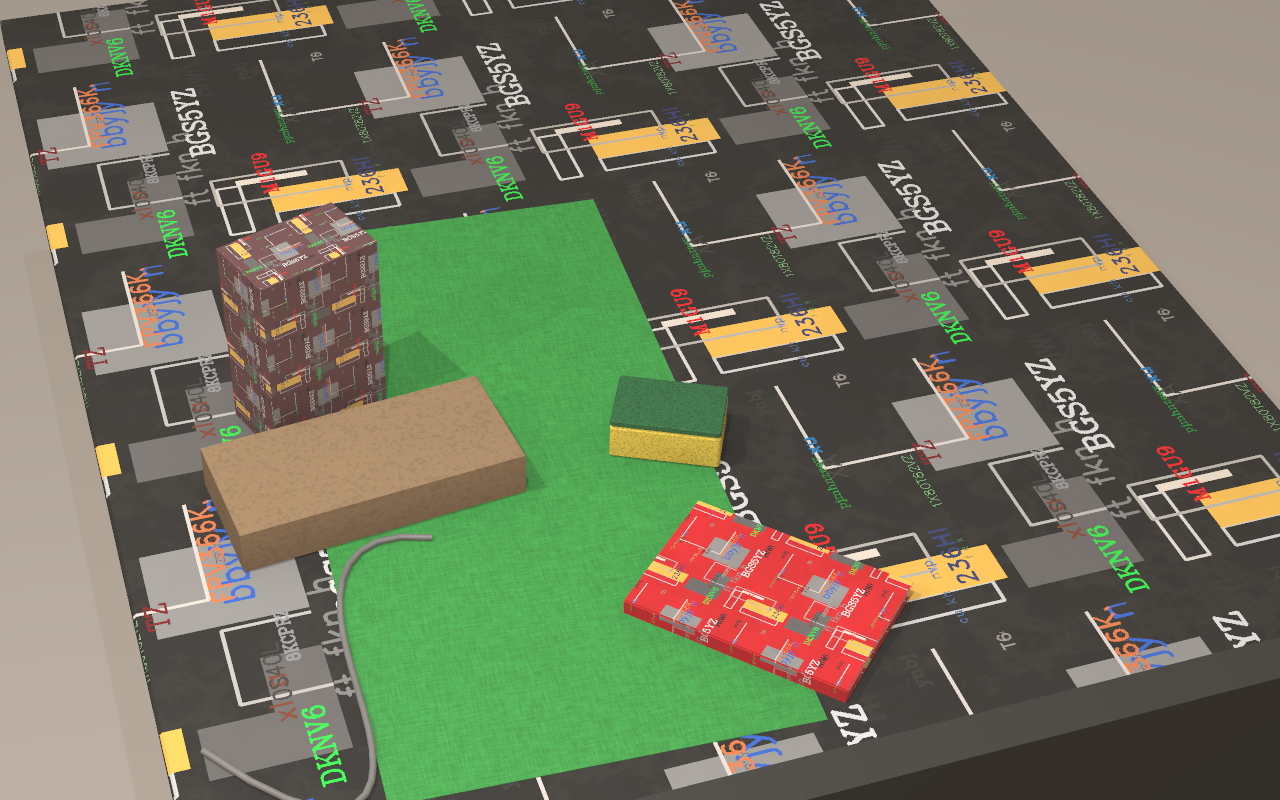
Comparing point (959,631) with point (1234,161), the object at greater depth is point (1234,161).
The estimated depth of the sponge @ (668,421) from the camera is 1.62 metres.
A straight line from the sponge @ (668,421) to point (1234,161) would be 1.85 metres long.
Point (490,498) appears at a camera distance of 1.60 metres.
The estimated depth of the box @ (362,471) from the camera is 1.56 metres.
